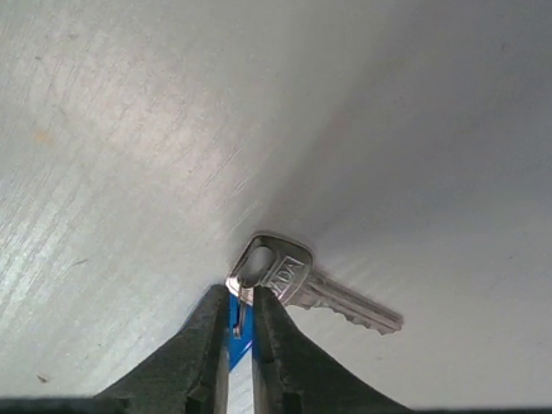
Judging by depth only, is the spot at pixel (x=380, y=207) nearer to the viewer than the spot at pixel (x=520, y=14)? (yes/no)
no

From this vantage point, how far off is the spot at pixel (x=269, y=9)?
approx. 11.9 centimetres

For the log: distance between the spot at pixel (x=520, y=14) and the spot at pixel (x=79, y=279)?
approx. 13.8 centimetres

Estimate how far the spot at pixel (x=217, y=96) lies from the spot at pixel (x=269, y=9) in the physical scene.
approx. 2.4 centimetres

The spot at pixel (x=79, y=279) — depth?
approx. 16.7 centimetres

